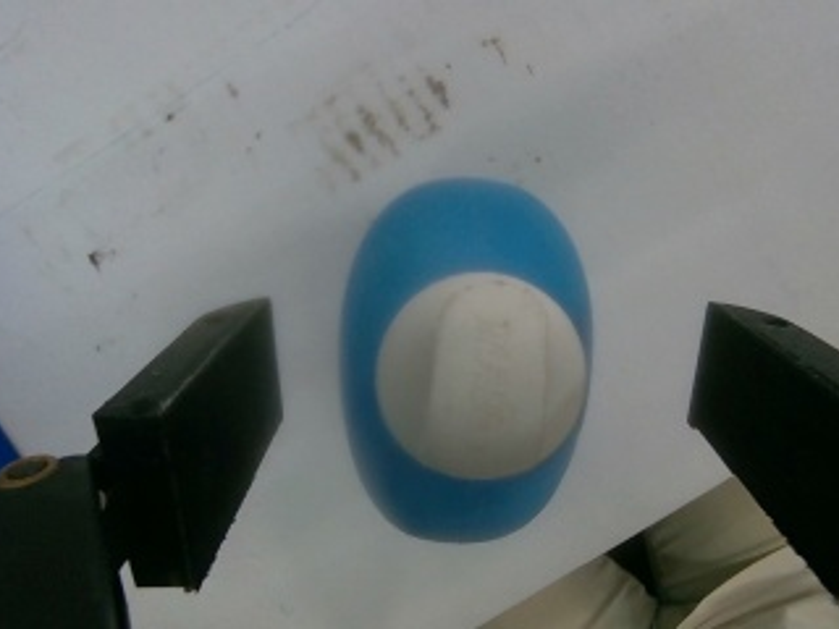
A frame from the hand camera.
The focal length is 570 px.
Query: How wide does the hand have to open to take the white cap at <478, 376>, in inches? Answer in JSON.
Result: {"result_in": 1.2}
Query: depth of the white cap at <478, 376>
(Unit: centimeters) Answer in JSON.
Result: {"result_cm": 8.0}
